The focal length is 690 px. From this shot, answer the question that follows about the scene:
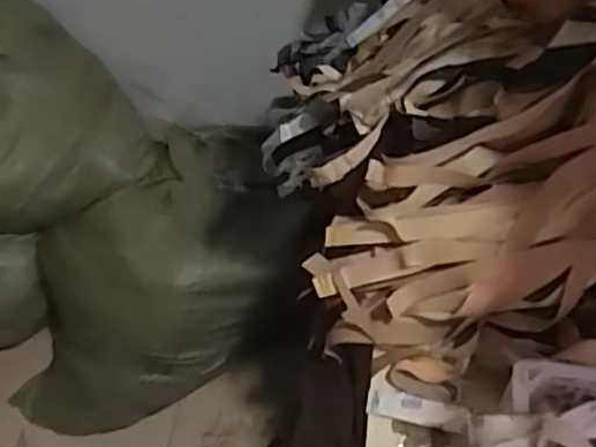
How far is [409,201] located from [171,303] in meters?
0.599

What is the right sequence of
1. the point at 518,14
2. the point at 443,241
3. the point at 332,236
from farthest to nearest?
1. the point at 332,236
2. the point at 443,241
3. the point at 518,14

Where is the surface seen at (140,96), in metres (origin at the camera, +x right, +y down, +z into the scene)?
(-0.368, -0.297, 1.565)

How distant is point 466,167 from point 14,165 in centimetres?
88.4

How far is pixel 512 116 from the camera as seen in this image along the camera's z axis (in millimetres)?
659

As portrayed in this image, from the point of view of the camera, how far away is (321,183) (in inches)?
30.57

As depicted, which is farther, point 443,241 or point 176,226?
point 176,226

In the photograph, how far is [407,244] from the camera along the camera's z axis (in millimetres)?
752

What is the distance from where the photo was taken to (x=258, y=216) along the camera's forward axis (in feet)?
5.001

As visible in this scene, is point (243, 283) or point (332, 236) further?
point (243, 283)

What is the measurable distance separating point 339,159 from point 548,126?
8.35 inches

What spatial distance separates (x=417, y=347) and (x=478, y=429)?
167 millimetres

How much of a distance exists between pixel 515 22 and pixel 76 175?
951 mm

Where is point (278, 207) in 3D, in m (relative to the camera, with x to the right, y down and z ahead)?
(-0.044, -0.035, 1.506)

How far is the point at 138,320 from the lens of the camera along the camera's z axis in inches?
49.26

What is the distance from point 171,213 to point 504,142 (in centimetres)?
73.9

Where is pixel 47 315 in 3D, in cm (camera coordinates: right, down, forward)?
(-54.2, 19.8, 146.8)

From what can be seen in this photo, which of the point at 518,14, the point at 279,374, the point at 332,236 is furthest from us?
the point at 279,374

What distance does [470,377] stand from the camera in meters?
0.764

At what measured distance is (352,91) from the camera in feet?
2.414

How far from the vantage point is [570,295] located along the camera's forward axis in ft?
2.297

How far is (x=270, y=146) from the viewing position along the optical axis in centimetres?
78.5

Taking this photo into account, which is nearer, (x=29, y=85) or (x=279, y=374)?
(x=29, y=85)
